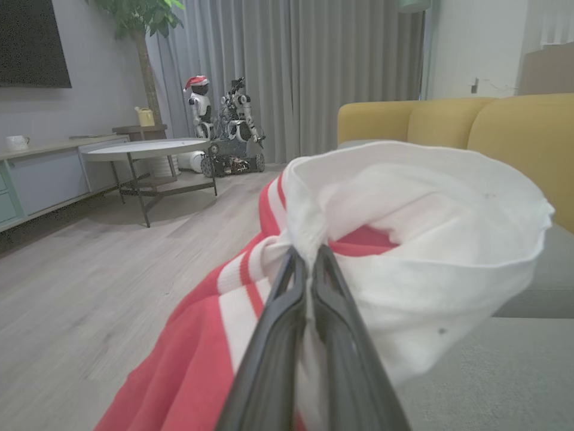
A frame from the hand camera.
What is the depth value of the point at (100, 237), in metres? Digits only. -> 1.77
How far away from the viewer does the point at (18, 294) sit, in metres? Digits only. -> 1.23
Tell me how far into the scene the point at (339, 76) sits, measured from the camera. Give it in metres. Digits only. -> 3.43
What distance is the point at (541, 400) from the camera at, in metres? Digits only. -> 0.25
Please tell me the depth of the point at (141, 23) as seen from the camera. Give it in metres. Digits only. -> 2.91
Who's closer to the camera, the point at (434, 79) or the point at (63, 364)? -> point at (63, 364)
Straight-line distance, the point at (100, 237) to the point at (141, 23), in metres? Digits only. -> 2.30
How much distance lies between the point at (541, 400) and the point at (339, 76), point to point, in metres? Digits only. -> 3.67
